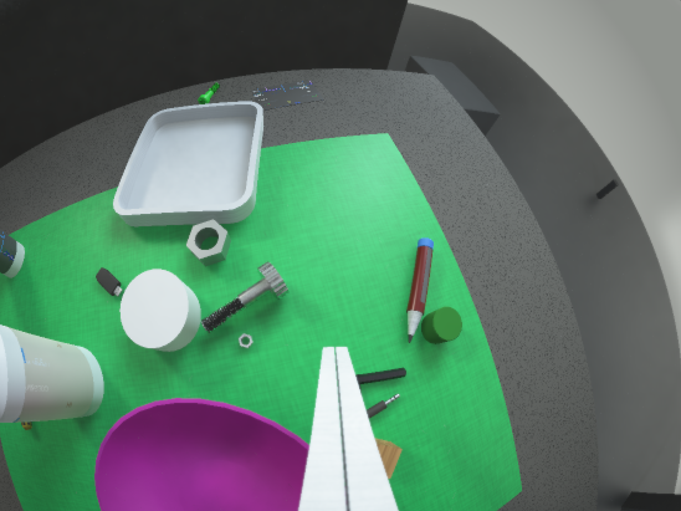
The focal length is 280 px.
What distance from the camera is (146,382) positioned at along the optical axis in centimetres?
16.4

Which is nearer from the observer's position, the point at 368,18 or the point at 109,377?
the point at 109,377

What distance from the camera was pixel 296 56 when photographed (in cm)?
47.8

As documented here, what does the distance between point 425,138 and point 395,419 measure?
31.8cm

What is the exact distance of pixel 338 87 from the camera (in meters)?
0.34

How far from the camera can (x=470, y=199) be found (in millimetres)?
295

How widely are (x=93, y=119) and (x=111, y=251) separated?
0.26m

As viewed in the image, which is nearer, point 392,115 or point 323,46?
point 392,115

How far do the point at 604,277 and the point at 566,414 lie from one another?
2.09 meters

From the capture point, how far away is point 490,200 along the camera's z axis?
0.30 m

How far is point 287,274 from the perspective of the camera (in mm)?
223

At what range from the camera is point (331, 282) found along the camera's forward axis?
22.6cm

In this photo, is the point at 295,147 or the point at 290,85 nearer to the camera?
the point at 295,147

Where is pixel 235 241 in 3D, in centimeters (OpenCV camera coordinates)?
(-9.1, -1.2, 22.6)

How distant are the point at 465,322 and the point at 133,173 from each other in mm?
363

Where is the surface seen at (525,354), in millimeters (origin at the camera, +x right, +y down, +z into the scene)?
(193, 101, 229)

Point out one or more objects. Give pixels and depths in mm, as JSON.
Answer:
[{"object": "marker", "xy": [419, 285], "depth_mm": 223}, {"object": "hex key", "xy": [380, 376], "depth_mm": 196}, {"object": "cylinder", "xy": [441, 326], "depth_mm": 203}, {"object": "cap", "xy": [159, 311], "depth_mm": 163}, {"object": "nut", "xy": [242, 337], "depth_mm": 193}, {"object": "plug", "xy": [380, 405], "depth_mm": 186}]

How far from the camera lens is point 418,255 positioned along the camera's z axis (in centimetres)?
23.9
